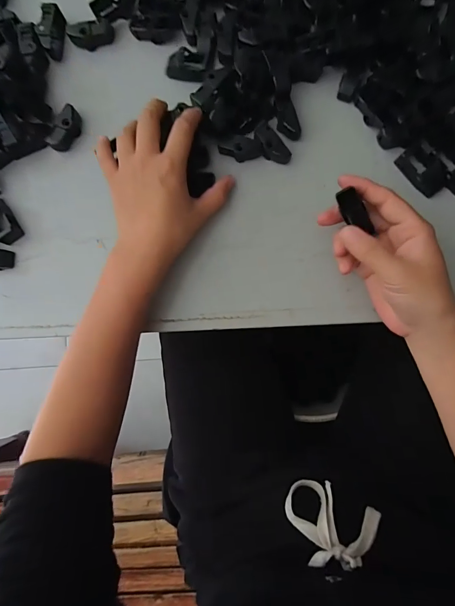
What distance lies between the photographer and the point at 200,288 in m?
0.334

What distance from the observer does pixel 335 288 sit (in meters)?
0.326

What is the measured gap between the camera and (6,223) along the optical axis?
13.52 inches

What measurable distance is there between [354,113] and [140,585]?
0.776 metres

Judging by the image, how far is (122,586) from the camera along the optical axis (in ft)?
1.951

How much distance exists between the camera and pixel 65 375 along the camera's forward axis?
0.279m

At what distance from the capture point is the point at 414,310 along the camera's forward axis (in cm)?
26.2

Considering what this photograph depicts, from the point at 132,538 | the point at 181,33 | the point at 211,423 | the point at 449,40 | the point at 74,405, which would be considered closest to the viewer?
the point at 74,405

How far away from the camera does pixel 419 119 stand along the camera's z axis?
0.309m

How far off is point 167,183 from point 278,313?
156 millimetres

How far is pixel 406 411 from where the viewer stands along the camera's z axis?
1.335ft

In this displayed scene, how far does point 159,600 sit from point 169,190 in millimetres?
683

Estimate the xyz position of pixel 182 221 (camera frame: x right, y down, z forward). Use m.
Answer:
(-0.040, -0.072, 0.300)

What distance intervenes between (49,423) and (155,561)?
46.0cm

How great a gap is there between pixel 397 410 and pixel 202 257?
0.300m

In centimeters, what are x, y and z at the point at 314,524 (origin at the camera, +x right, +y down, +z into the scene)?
(8.4, 21.3, 32.6)

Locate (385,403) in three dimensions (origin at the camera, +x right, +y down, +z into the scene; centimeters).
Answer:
(19.5, 12.4, 41.9)

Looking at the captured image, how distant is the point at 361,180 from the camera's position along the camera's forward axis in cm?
27.4

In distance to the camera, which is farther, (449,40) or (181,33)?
(181,33)

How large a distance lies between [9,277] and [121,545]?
1.638ft

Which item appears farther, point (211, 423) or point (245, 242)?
point (211, 423)

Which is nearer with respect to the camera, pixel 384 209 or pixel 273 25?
pixel 384 209

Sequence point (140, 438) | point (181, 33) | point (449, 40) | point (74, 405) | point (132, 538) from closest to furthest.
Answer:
point (74, 405) < point (449, 40) < point (181, 33) < point (132, 538) < point (140, 438)
